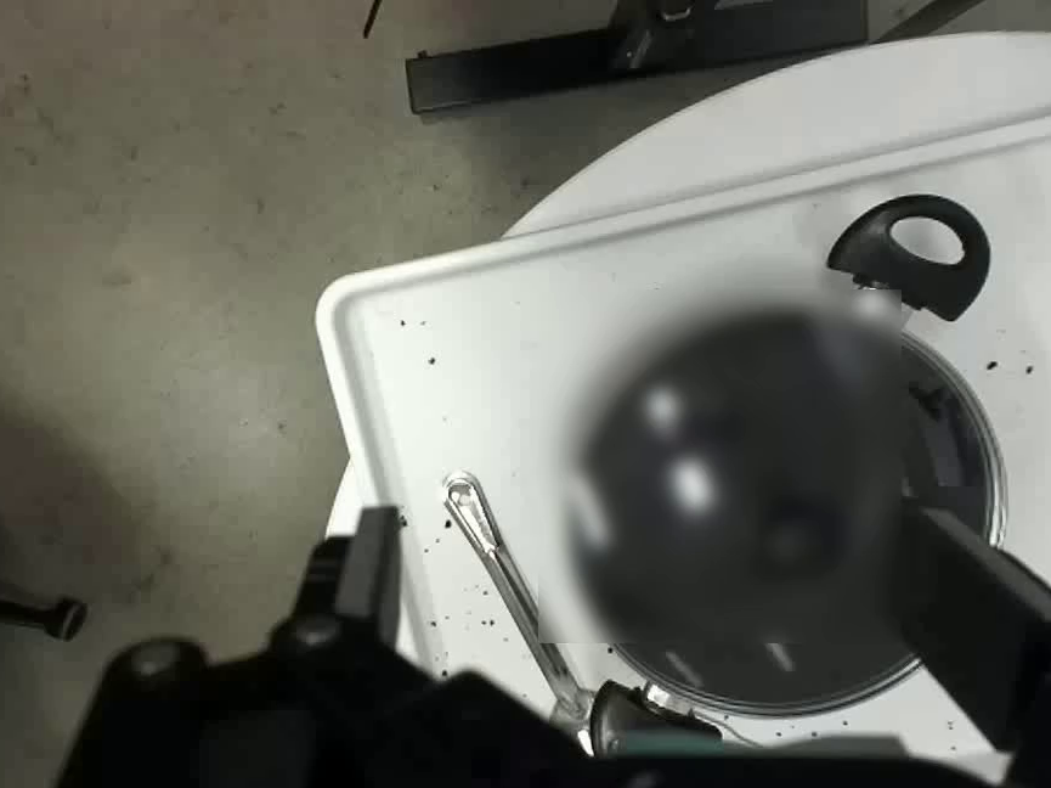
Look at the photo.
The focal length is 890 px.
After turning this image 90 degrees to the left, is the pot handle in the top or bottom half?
Top
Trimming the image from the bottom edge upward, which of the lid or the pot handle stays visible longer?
The pot handle
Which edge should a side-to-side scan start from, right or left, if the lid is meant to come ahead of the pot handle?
Left
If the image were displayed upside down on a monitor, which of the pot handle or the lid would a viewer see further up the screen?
The lid
